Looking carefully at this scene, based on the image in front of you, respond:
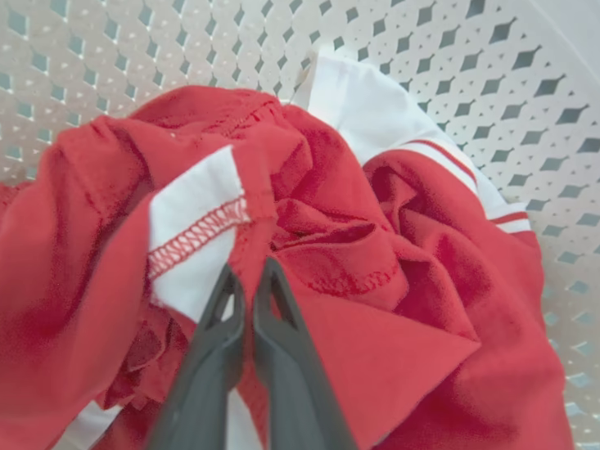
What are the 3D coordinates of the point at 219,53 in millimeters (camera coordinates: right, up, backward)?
(-35, 76, -179)

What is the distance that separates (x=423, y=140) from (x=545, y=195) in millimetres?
52

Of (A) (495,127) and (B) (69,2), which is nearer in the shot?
(B) (69,2)

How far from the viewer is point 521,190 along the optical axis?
0.578 ft

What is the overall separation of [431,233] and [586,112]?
0.211ft

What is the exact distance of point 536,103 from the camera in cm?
15.9

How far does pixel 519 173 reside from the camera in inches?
6.86

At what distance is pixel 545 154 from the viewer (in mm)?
164

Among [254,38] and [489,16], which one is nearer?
[489,16]

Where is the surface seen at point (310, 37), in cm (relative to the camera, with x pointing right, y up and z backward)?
(0.5, 8.6, -19.0)

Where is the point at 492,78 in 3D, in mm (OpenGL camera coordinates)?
(73, 56, -166)

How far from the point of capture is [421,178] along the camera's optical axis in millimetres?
165

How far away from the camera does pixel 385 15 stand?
176 mm

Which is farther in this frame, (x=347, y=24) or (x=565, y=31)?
(x=347, y=24)

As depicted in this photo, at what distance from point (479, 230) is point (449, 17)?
3.22 inches

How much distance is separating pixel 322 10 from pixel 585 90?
103 mm

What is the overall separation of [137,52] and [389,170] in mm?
109

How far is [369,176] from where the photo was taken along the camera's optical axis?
17.0 cm

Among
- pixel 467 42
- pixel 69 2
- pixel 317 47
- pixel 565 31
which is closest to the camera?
pixel 69 2

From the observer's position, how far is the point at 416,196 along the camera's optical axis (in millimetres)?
167

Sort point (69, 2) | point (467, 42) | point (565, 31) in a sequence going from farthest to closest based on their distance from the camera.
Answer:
point (467, 42) > point (565, 31) > point (69, 2)

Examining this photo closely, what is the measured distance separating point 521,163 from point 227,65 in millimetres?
132

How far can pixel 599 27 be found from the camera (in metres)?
0.136
